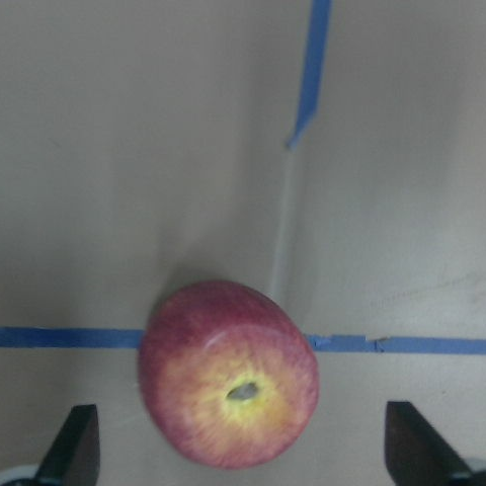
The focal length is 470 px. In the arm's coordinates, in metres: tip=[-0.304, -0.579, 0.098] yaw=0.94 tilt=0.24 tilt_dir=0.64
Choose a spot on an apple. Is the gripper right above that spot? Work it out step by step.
Apple: at (203, 372)
Where the gripper would land: (205, 355)
Error right in the picture ≈ -0.001 m
Error up in the picture ≈ -0.007 m
Picture right, in the arm's axes = (cos(yaw), sin(yaw)) = (cos(0.94), sin(0.94)) = (0.590, 0.808)
Picture up, in the arm's axes = (-sin(yaw), cos(yaw)) = (-0.808, 0.590)
Move = error right × picture right + error up × picture up = -0.001 × (0.590, 0.808) + (-0.007) × (-0.808, 0.590) = (0.005, -0.005) m
Target = tip + move = (-0.304, -0.579) + (0.005, -0.005) = (-0.299, -0.584) m
Distance to move = √(0.005² + (-0.005)²) = 0.007 m
Lined up (within 0.02 m)? 0.007 < 0.02, so yes
